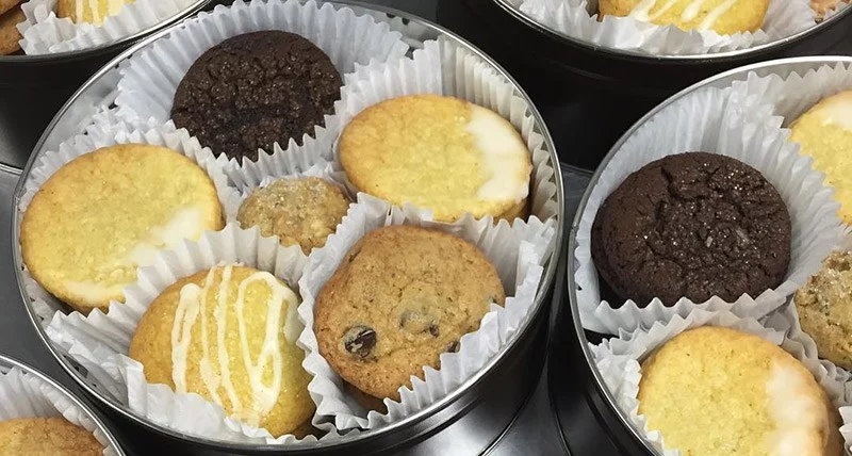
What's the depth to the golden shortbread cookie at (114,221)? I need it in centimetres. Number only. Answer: 43.8
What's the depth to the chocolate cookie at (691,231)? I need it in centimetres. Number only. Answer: 42.0
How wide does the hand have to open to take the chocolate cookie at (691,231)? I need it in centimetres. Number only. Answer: 6.5
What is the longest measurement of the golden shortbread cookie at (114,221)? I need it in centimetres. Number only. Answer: 6.9
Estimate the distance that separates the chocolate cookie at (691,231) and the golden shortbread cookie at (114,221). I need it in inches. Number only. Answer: 7.7
